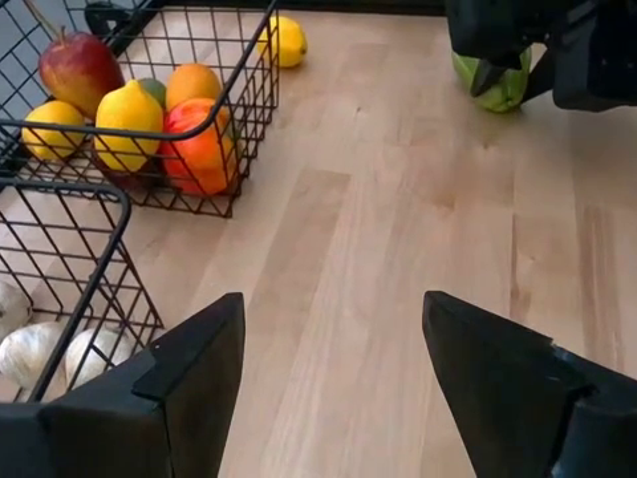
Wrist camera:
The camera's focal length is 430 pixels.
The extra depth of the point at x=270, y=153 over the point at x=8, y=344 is 6.0 inches.
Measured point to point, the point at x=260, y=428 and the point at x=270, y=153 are 10.1 inches apart.
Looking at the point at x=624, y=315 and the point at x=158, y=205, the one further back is the point at x=158, y=205.
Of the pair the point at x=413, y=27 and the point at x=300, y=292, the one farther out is the point at x=413, y=27.
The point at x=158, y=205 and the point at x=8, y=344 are 6.7 inches apart.
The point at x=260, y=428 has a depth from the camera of 10.9 inches.
